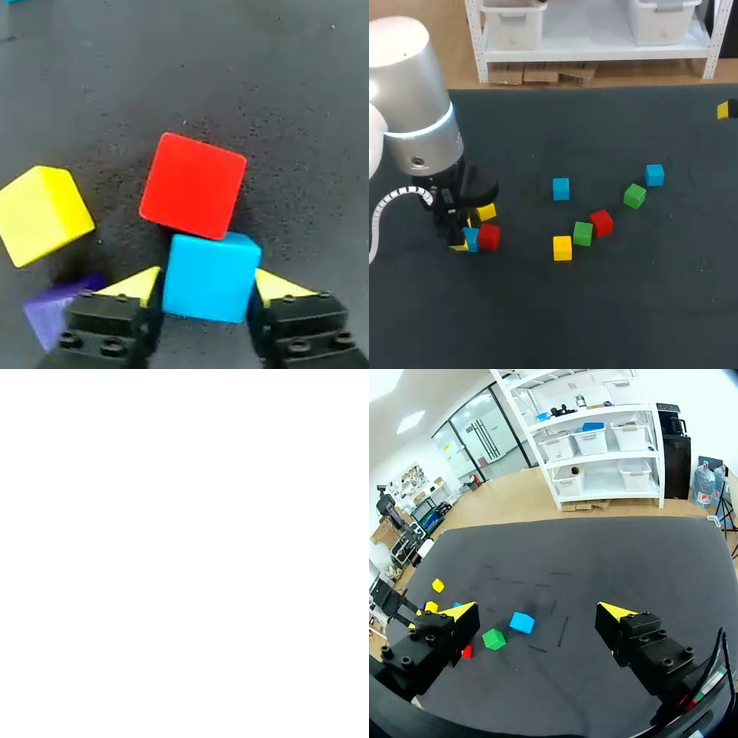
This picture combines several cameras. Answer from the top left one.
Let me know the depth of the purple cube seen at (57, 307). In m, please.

Around 0.085m.

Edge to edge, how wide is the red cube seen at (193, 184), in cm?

Around 3.1cm.

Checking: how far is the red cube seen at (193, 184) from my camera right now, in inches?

Around 3.6in.

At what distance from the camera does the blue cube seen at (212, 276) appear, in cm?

Around 9.0cm.

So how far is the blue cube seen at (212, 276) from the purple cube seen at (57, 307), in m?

Around 0.060m.

